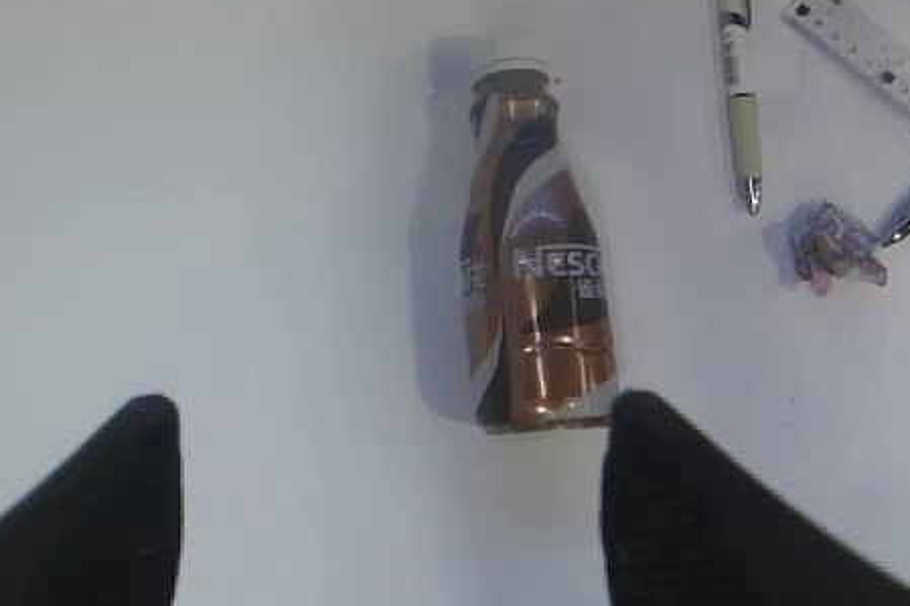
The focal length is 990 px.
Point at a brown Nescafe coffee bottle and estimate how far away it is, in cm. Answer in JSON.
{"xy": [542, 345], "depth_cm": 37.8}
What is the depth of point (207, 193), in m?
0.436
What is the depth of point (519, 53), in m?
0.462
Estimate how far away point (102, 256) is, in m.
0.426
